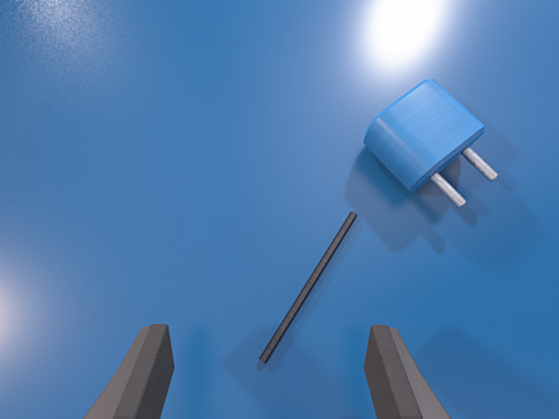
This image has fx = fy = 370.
between the plug at x=426, y=138 and the surface at x=334, y=45 which is further from camera
a) the plug at x=426, y=138 b) the surface at x=334, y=45
-> b)
Checking: how far is the surface at x=308, y=275 from my camera right now?
a) 156 millimetres b) 110 millimetres
-> a)
How far is the surface at x=526, y=310 from me, looking through this camera?
a) 304 millimetres b) 150 millimetres c) 614 millimetres
-> b)
What's the distance to the surface at x=39, y=269 from the camera position?
a) 159 millimetres b) 85 millimetres
-> a)
